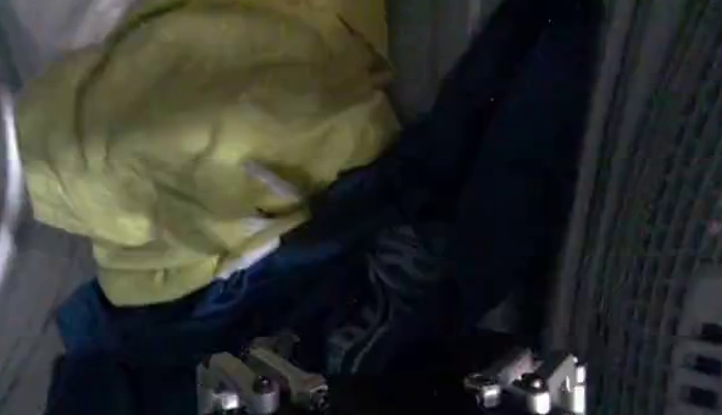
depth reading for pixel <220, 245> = 253 mm
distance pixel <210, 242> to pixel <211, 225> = 12 mm
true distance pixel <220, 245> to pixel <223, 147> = 65 mm
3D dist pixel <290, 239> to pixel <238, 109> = 82 mm
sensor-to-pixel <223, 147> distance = 227 mm
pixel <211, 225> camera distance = 249 mm
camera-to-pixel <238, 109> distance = 222 mm
